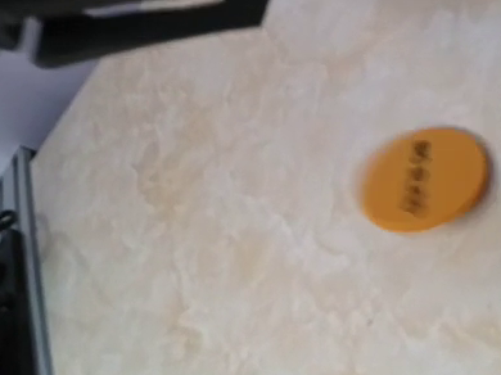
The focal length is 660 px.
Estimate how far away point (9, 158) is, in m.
0.624
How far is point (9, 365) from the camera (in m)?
0.399
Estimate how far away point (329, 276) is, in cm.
26.0
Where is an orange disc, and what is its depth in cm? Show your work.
Pixel: (427, 179)
Edge pixels: (362, 204), (487, 154)
Apparent size = sqrt((487 - 362)^2 + (204 - 154)^2) = 135 px
Physical size: about 5.3 cm
Depth = focal length * physical size / apparent size = 660 * 5.3 / 135 = 25.9 cm
